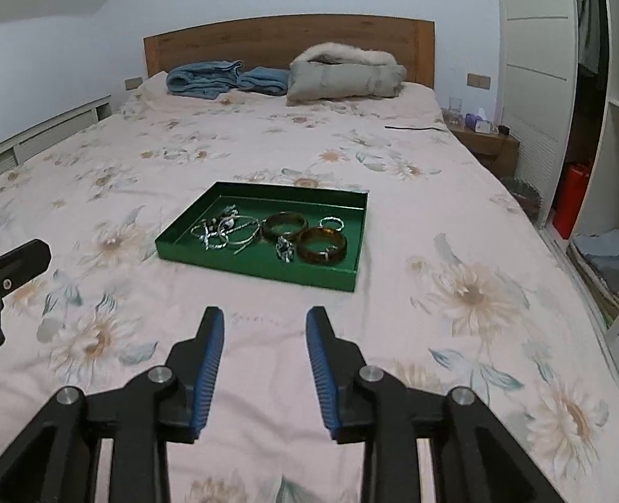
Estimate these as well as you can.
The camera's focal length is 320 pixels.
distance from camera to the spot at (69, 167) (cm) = 82.1
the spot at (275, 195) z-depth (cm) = 58.1
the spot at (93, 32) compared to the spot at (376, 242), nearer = spot at (376, 242)
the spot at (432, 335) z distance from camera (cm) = 32.9
